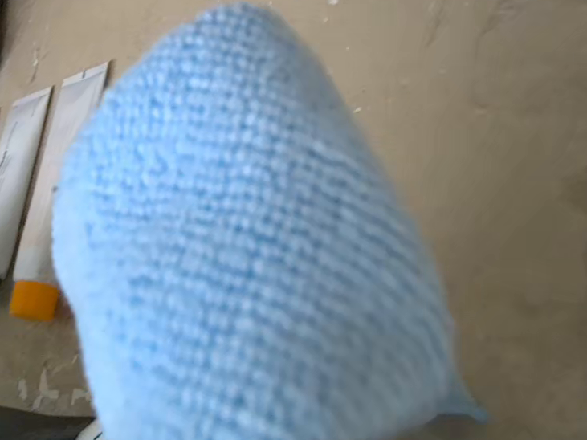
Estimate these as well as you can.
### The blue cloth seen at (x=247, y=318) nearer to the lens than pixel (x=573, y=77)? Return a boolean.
True

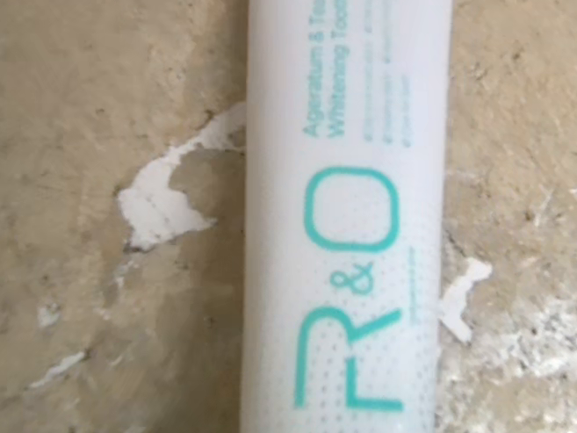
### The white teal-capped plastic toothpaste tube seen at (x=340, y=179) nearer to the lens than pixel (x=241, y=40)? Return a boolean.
True

